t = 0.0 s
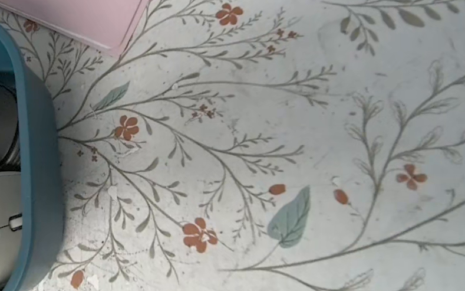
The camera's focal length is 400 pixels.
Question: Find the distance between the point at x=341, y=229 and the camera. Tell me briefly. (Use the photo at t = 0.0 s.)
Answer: About 23.3cm.

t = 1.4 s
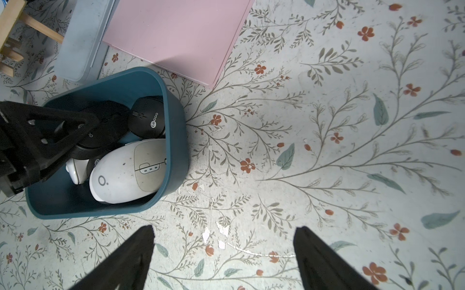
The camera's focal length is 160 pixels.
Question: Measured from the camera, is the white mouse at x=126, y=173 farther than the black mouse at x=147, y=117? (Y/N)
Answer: N

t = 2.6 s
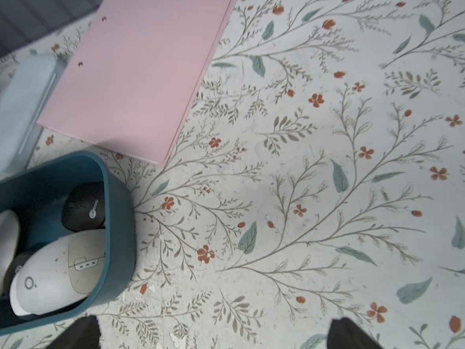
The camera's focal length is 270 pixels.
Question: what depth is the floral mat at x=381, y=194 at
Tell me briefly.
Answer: 26.8cm from the camera.

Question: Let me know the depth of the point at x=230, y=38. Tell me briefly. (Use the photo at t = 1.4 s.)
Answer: The point at x=230, y=38 sits about 24.7cm away.

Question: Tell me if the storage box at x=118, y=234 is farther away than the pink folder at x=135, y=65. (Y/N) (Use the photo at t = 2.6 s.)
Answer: N

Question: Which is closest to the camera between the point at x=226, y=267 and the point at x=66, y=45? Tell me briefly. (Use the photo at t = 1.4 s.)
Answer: Pretty sure it's the point at x=226, y=267.

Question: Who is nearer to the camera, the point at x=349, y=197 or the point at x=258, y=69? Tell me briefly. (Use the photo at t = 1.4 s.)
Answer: Looks like the point at x=349, y=197.

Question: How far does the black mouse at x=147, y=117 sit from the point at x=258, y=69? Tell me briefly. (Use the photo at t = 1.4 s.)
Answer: About 16.9cm apart.

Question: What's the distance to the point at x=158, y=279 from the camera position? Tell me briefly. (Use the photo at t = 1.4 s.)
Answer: Somewhere near 23.1cm.

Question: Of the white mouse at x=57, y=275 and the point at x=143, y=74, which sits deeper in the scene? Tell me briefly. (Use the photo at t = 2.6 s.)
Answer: It's the point at x=143, y=74.

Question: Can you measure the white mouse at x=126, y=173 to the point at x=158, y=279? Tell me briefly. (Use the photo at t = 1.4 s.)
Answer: Straight line: 15.6cm.

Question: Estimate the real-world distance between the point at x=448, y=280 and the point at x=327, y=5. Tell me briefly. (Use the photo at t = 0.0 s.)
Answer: Best guess: 14.5cm.

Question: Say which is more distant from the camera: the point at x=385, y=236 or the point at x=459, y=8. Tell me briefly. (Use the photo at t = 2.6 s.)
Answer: Looks like the point at x=459, y=8.

